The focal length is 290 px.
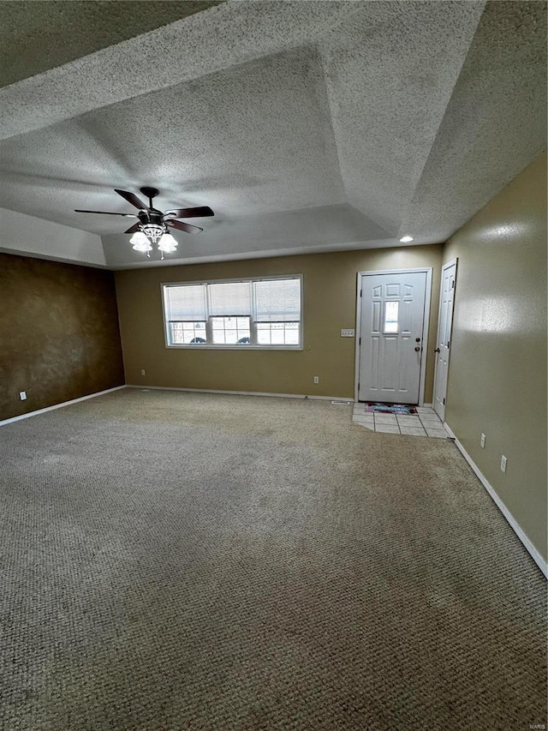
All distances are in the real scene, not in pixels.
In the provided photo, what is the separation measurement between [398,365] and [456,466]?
198cm

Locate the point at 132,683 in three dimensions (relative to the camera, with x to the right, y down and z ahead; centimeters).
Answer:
(-55, 124, 113)

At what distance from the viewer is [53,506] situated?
222 cm

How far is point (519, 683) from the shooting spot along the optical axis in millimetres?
1104

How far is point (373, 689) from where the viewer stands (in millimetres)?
1096

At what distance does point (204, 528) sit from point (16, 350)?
4166 mm

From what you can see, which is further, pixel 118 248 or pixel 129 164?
pixel 118 248

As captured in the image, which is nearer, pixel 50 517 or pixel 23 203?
pixel 50 517

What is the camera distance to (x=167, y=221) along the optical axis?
3.02 meters

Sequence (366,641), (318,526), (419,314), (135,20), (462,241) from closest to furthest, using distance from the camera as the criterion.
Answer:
1. (135,20)
2. (366,641)
3. (318,526)
4. (462,241)
5. (419,314)

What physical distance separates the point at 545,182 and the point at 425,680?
8.35 feet

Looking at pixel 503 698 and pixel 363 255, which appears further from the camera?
pixel 363 255

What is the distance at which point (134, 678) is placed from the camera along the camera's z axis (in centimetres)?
115

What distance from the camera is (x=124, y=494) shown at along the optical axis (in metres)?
2.35

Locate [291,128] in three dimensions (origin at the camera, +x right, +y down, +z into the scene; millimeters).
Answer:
(121, -1627, 1987)

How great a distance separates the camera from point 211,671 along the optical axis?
3.83ft

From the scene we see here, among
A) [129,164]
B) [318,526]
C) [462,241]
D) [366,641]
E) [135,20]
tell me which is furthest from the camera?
[462,241]

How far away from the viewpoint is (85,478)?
2.58 meters

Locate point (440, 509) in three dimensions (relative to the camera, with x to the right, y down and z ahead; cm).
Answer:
(121, 105, 210)

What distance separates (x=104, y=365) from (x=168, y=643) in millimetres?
5275

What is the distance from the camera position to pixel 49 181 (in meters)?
2.74

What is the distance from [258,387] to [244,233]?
8.34 ft

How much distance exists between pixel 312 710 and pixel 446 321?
3808 millimetres
